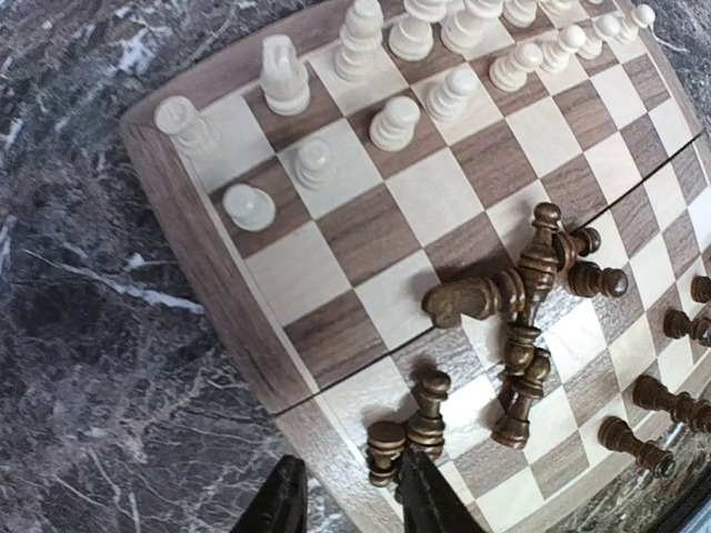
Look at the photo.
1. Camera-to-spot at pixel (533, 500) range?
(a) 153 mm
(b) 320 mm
(a)
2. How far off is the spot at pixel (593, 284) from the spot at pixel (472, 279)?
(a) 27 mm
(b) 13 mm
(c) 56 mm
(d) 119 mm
(c)
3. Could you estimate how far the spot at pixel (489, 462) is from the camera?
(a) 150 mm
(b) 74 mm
(a)
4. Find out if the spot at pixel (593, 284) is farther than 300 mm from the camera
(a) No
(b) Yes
(a)
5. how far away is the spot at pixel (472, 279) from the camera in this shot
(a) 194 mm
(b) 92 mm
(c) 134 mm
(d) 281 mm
(c)
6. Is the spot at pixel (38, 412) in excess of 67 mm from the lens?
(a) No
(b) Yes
(b)
